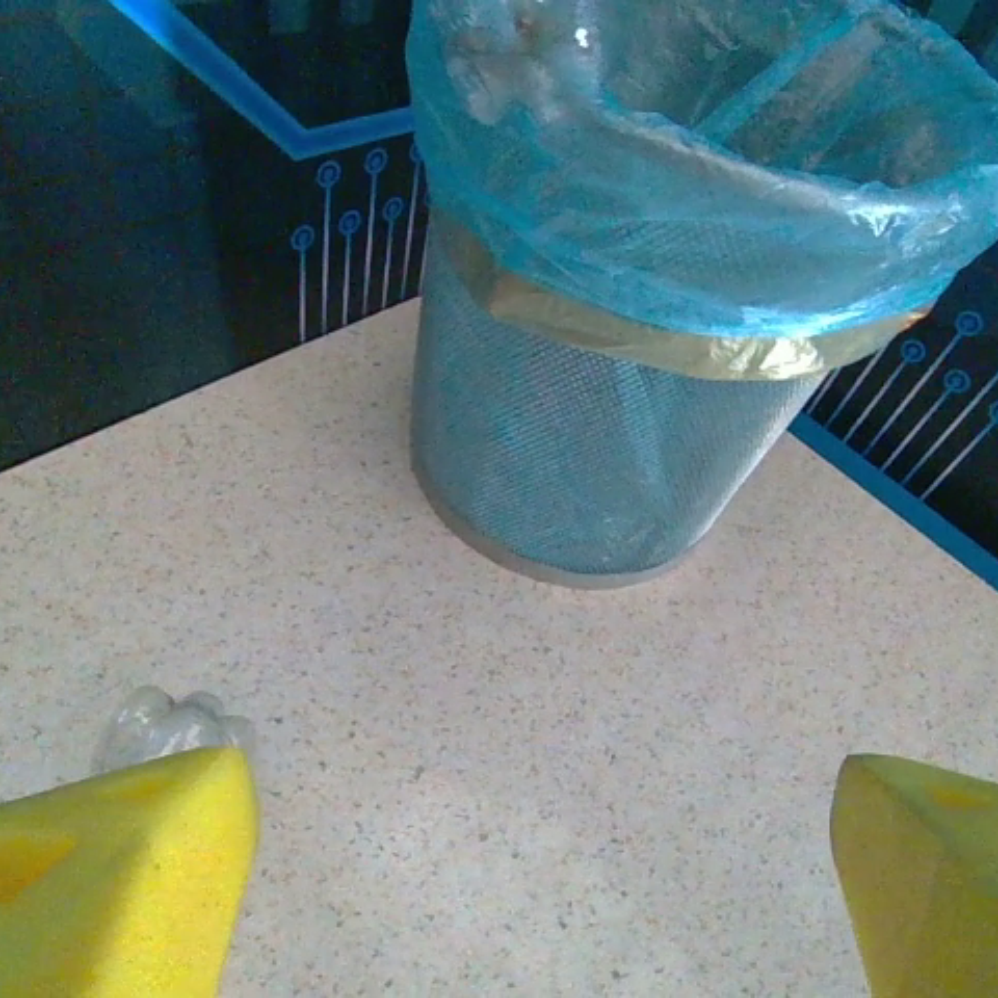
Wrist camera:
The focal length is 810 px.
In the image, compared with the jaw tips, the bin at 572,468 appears higher.
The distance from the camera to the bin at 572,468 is 41.6cm.
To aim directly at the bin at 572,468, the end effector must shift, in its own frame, down.
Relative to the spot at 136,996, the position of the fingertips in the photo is higher.
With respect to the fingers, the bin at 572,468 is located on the right.
